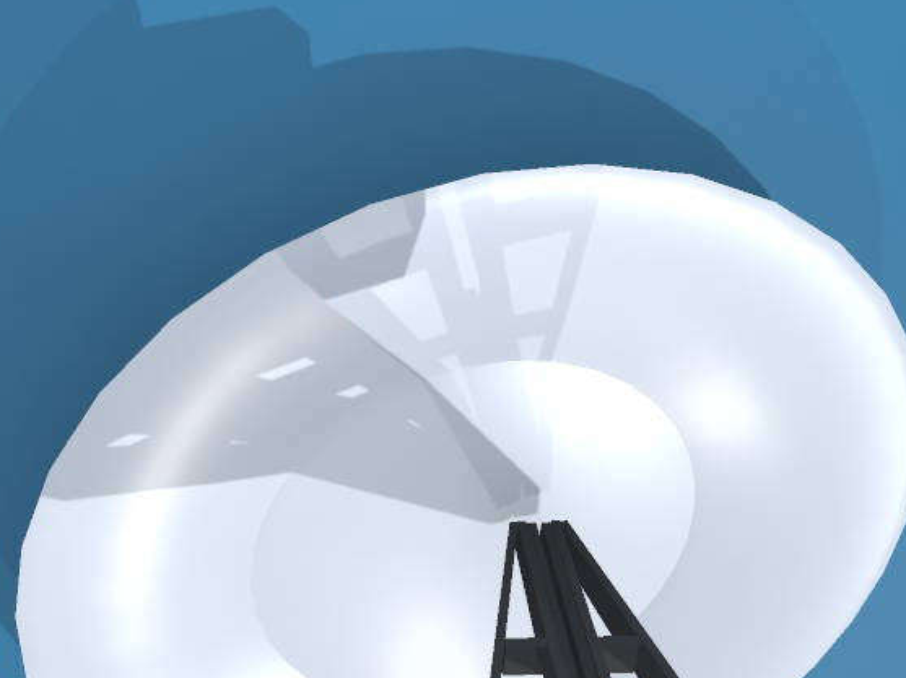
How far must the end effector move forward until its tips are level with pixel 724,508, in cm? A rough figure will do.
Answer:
~1 centimeter
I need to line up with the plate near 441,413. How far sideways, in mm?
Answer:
left: 19 millimeters
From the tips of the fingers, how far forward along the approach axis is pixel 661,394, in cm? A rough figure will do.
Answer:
~1 centimeter
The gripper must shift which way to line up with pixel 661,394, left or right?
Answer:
right
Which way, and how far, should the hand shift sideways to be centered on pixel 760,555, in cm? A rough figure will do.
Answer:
right: 5 centimeters
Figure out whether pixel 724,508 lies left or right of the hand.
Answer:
right
